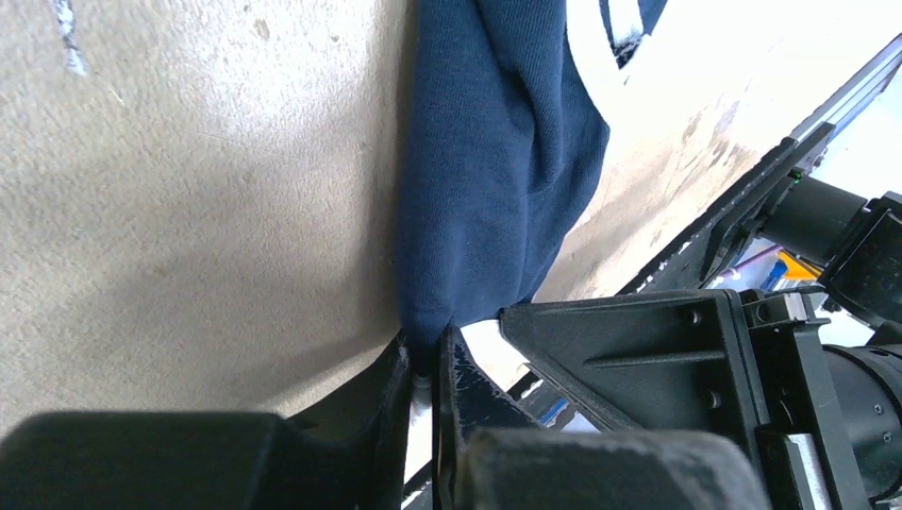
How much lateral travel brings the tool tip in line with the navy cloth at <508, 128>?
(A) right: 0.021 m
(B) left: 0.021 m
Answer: A
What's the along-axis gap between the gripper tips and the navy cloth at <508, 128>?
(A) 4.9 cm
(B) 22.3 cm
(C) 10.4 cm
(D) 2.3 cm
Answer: D
